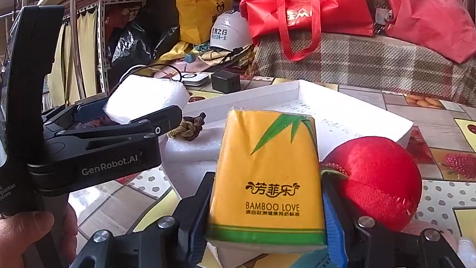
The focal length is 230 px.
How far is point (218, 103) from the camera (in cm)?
38.1
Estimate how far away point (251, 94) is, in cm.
41.2
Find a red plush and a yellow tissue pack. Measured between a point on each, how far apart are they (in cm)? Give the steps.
Red plush: pixel (383, 184), depth ≈ 9.3 cm
Yellow tissue pack: pixel (265, 201), depth ≈ 9.2 cm
Offset across the image ≈ 5.3 cm
Depth offset = 9.3 - 9.2 = 0.1 cm
Straight-line distance = √(offset across the image² + depth offset²) = √(5.3² + 0.1²) = 5.3 cm
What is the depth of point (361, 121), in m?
0.35
